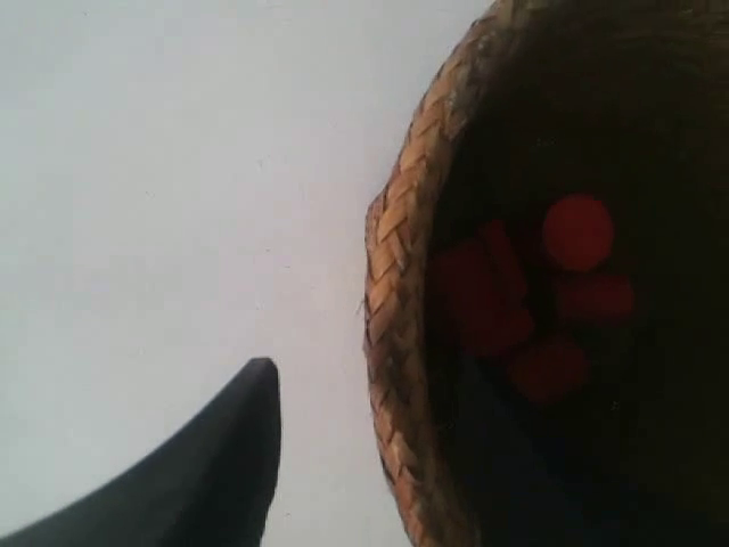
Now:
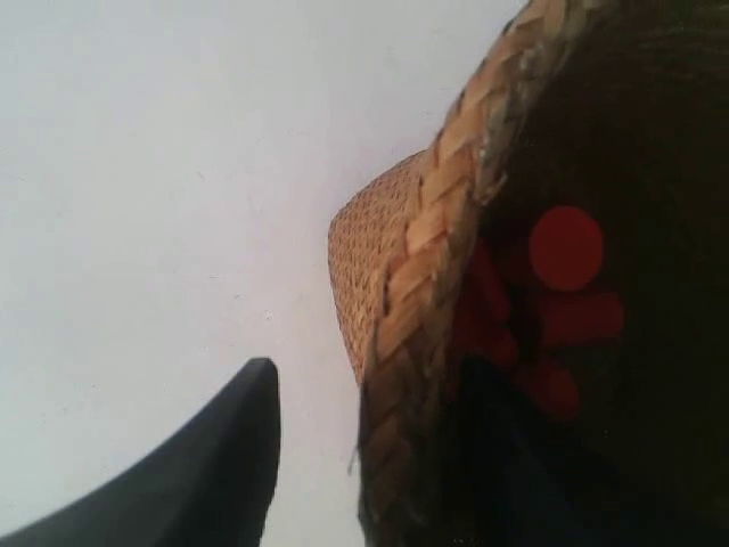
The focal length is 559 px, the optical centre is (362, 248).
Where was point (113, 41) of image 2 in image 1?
[192, 51]
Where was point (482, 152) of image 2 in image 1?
[450, 102]
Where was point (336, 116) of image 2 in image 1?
[375, 114]
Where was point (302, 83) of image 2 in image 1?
[347, 86]
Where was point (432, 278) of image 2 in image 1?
[414, 186]
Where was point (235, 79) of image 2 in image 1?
[290, 82]
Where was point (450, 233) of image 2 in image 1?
[427, 156]
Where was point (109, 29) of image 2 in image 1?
[190, 40]
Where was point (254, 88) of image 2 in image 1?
[306, 89]
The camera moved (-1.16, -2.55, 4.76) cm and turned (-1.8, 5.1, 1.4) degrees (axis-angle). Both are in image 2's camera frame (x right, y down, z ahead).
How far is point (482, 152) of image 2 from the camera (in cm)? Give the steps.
Same point in image 1: (450, 102)
Lens distortion: small
Corrected for the turn = (450, 102) rotated by (1.8, -5.1, -1.4) degrees = (396, 83)
Disparity in x = 396 - 482 = -86 px
Pixels from centre = 396 - 362 = 34 px
Depth = (focal length · move right - pixels from centre · move ahead) / disparity = (559 · (-1.16) - 34 · 4.76) / (-86) = (-648.44 - 161.84) / (-86) = -810.28 / (-86) = 9.4 cm
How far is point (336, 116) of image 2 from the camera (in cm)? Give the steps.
Same point in image 1: (375, 114)
Lens distortion: small
Corrected for the turn = (375, 114) rotated by (1.8, -5.1, -1.4) degrees = (322, 95)
Disparity in y = 95 - 116 = -21 px
Pixels from centre = 95 - 248 = -153 px
Depth = (focal length · move down - pixels from centre · move ahead) / disparity = (559 · (-2.55) - (-153) · 4.76) / (-21) = (-1425.45 - (-728.28)) / (-21) = -697.17 / (-21) = 33.2 cm
